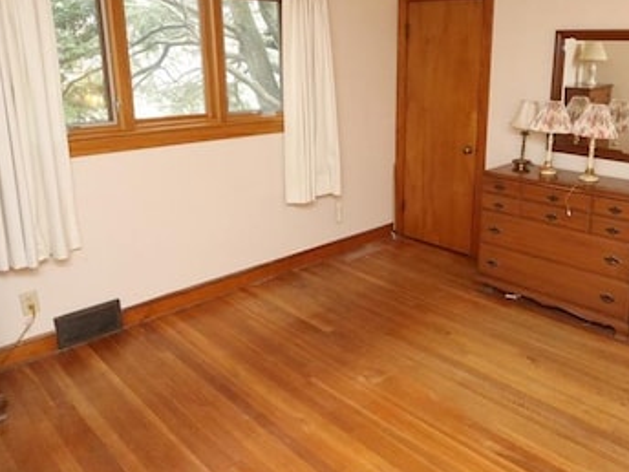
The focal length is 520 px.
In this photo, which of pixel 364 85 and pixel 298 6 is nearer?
pixel 298 6

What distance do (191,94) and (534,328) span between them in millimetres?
2523

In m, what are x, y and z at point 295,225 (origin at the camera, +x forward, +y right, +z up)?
(3.94, -0.12, 0.09)

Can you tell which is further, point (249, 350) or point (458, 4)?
point (458, 4)

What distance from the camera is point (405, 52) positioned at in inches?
160

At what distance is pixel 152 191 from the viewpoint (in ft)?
10.5

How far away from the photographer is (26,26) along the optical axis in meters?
2.49

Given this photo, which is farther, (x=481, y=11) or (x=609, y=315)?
(x=481, y=11)

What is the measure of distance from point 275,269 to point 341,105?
1.33 metres

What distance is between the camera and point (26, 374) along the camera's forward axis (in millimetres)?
2894

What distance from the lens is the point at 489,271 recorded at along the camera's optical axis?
135 inches

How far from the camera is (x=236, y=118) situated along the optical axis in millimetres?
3442

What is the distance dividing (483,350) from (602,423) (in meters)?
0.72

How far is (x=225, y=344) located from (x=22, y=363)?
1003mm

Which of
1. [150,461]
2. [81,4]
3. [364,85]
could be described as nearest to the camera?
[150,461]

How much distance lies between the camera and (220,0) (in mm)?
3136

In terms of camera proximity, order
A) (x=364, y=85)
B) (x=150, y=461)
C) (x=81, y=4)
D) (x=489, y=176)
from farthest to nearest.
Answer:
(x=364, y=85) > (x=489, y=176) > (x=81, y=4) > (x=150, y=461)

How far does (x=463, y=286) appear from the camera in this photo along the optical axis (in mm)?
3628

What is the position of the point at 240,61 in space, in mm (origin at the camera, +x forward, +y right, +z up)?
(3377, -469, 1151)

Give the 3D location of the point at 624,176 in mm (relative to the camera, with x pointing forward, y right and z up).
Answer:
(3003, 1938, 369)

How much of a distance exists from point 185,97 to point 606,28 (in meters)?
2.61

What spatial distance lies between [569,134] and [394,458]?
2.24 meters

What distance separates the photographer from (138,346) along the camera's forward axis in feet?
10.2
